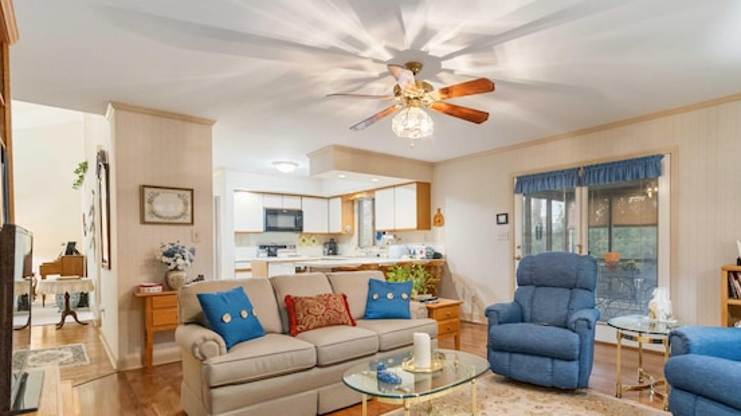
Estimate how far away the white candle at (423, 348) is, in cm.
261.9
